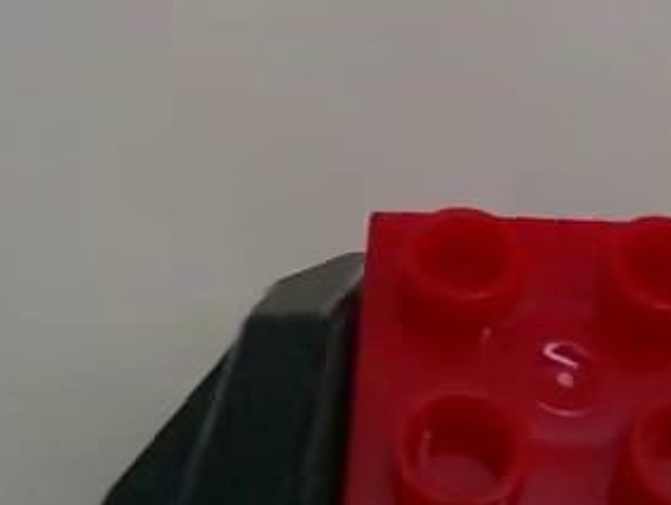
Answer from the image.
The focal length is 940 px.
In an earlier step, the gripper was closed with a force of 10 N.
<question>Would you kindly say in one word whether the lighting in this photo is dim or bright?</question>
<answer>Dim</answer>
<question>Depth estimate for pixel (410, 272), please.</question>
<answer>7.2 centimetres</answer>
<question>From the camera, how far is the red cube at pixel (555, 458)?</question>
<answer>6.7 centimetres</answer>
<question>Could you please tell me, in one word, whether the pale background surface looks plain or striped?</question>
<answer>Plain</answer>
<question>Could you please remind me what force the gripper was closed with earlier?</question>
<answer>The gripper was closed with a force of 10 N.</answer>
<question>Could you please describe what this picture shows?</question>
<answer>A red toy building block with round hollow studs sits beside a dark gripper finger against a plain greyish background.</answer>
